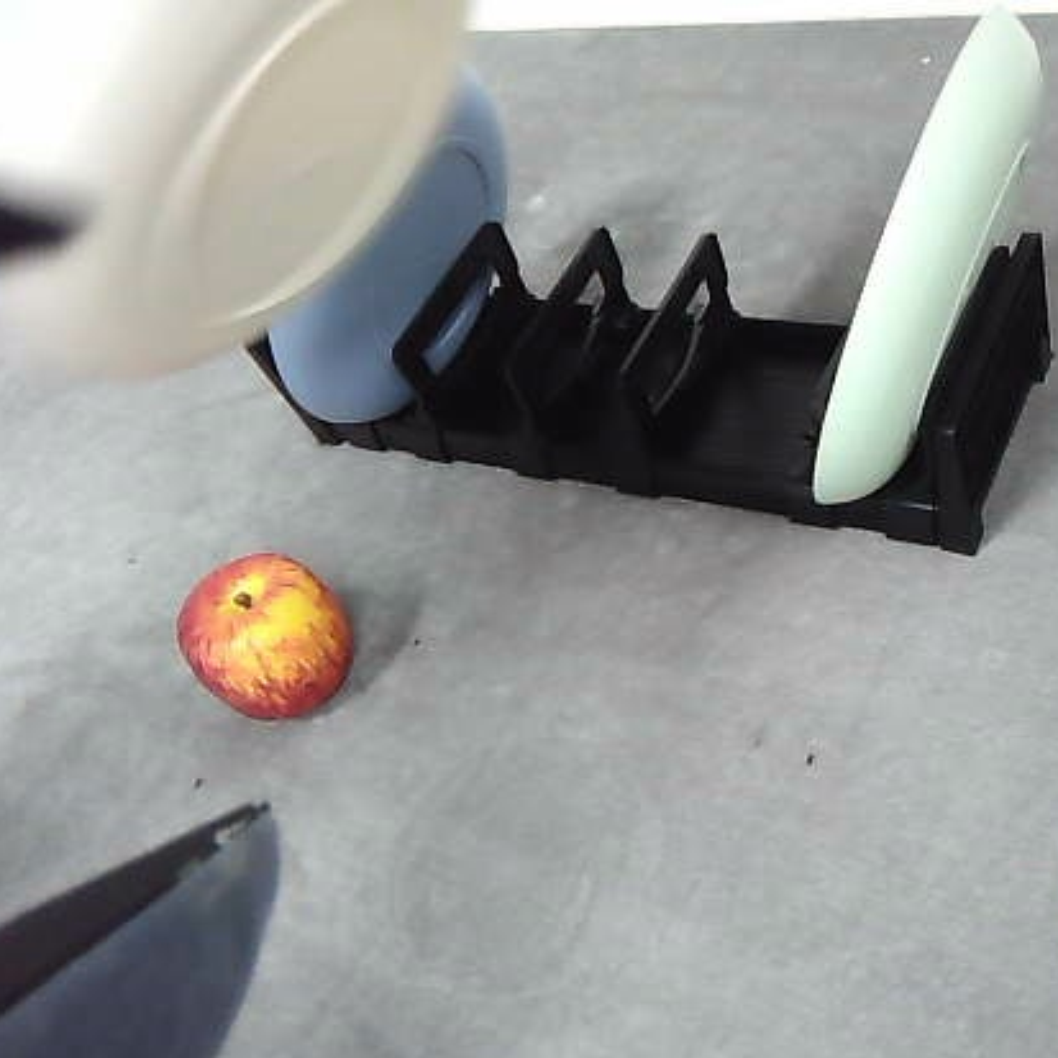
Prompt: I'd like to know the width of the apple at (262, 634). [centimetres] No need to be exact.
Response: 7 centimetres

